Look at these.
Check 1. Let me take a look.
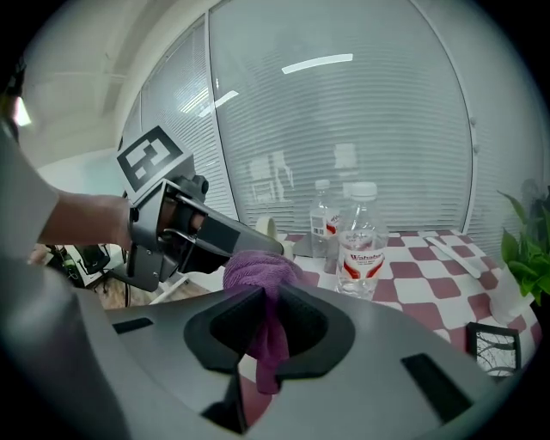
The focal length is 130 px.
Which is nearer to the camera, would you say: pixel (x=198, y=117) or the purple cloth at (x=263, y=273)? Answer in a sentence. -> The purple cloth at (x=263, y=273) is the nearer one.
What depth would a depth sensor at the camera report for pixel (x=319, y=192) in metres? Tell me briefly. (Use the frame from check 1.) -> Approximately 0.281 m.
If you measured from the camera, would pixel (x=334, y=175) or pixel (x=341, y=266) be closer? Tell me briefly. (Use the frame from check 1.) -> Closer: pixel (x=341, y=266)
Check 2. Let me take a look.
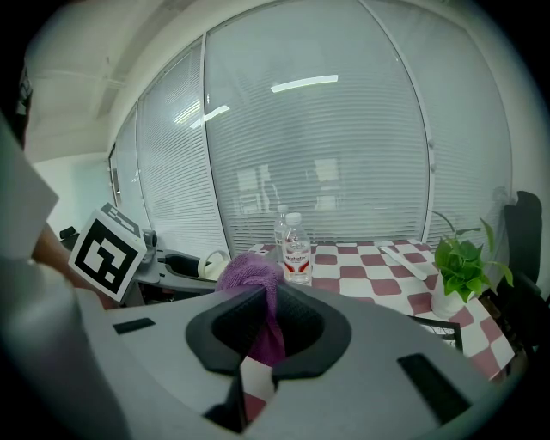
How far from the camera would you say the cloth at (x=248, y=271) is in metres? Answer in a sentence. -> I'd estimate 0.108 m.
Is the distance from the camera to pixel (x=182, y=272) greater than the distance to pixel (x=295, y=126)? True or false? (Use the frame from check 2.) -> false
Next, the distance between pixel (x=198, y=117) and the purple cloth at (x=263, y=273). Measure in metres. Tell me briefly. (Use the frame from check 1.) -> ~0.847 m
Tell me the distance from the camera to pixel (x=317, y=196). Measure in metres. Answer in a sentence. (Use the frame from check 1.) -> I'd estimate 0.287 m.
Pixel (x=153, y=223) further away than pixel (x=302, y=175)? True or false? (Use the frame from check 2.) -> true
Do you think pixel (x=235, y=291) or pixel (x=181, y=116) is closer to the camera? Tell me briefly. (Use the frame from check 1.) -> Pixel (x=235, y=291).
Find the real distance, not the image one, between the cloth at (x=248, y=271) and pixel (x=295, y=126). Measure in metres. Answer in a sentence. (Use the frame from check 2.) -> My estimate is 0.609 m.
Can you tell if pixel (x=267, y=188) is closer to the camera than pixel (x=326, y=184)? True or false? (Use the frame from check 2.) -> false
